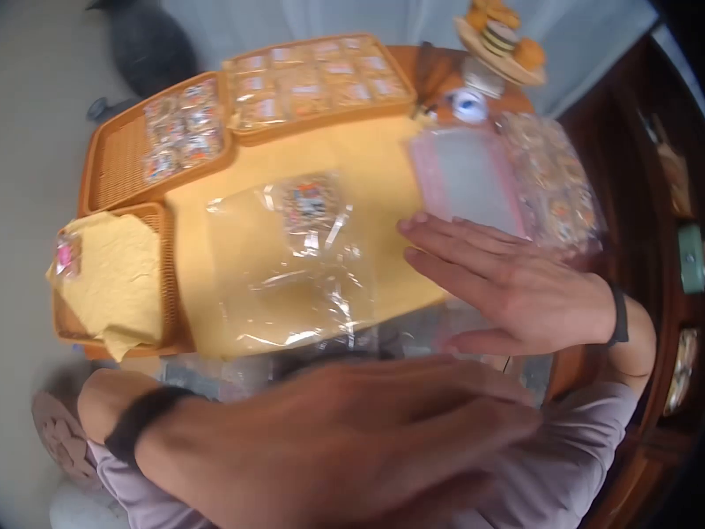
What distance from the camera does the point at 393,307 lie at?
0.400 meters

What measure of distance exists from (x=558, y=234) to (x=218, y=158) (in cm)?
60.5

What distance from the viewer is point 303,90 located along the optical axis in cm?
41.0

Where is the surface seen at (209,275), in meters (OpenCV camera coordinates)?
(-0.224, 0.019, 0.384)

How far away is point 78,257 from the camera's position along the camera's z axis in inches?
13.28

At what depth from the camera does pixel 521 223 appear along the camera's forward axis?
43.5cm

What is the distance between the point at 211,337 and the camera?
0.376 meters

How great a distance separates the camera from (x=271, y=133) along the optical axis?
0.399 m

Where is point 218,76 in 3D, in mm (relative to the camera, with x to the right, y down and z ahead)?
(-254, -377, 394)

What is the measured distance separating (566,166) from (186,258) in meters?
0.718

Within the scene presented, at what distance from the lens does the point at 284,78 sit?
1.368ft

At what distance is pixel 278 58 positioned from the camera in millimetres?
419

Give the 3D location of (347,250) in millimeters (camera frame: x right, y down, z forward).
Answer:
(-8, -20, 409)

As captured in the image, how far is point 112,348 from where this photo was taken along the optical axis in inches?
11.56

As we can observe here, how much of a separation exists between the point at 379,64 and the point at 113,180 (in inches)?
23.66
